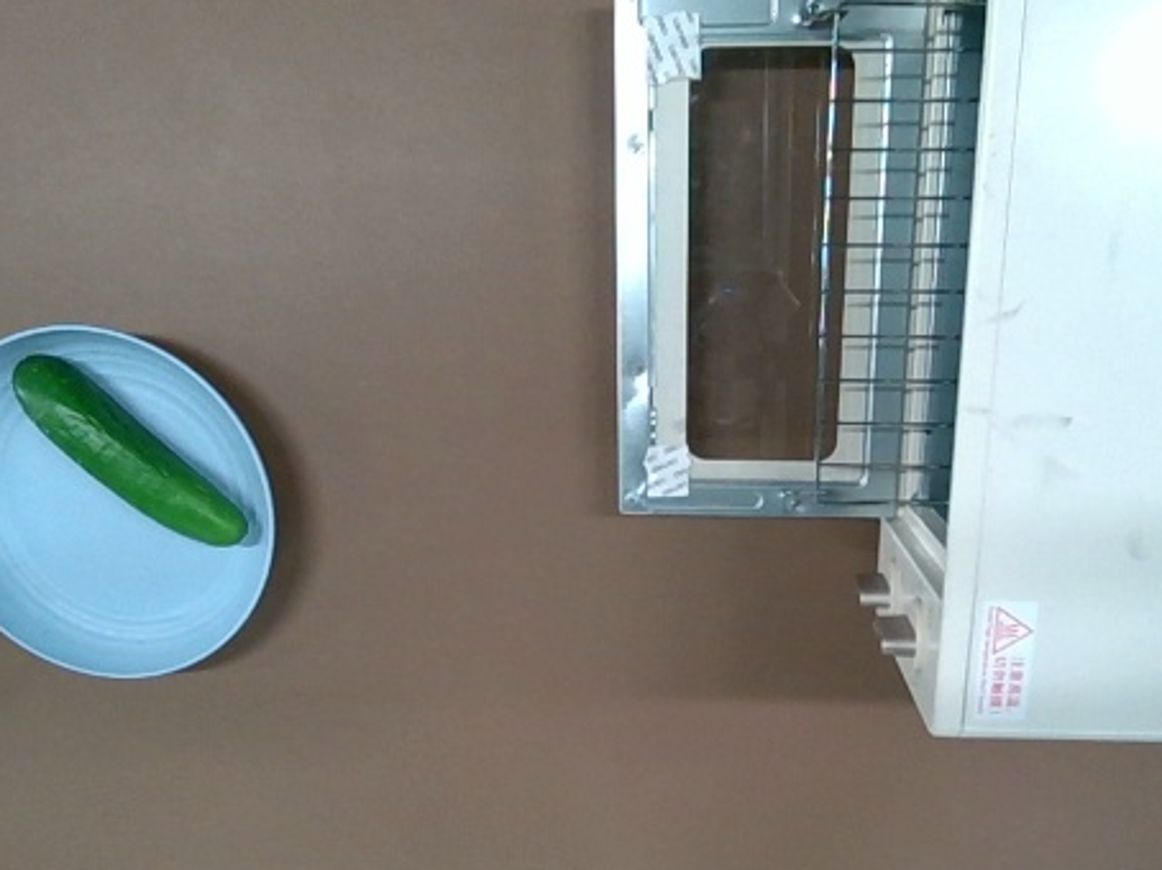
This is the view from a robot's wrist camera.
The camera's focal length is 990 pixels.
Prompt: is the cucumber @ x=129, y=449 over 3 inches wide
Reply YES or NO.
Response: NO.

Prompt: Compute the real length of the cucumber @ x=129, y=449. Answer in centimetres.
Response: Approximately 16.2 centimetres.

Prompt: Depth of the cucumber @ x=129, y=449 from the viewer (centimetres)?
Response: Approximately 59.1 centimetres.

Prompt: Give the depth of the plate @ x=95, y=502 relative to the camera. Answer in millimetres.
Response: Approximately 633 millimetres.

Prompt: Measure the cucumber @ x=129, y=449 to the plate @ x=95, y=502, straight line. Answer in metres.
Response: Approximately 0.068 metres.

